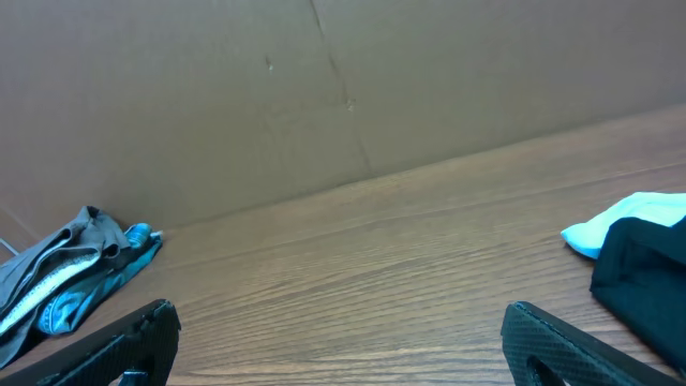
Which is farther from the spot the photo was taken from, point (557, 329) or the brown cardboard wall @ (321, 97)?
I'd go with the brown cardboard wall @ (321, 97).
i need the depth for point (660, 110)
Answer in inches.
It's about 20.3 inches away.
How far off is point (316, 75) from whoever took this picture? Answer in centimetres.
57.3 centimetres, roughly.
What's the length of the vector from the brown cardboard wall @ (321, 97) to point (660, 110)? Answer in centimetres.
Straight line: 52.0 centimetres.
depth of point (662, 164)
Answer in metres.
It's roughly 0.404 metres from the lens.
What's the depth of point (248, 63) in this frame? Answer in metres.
Around 0.571 metres.
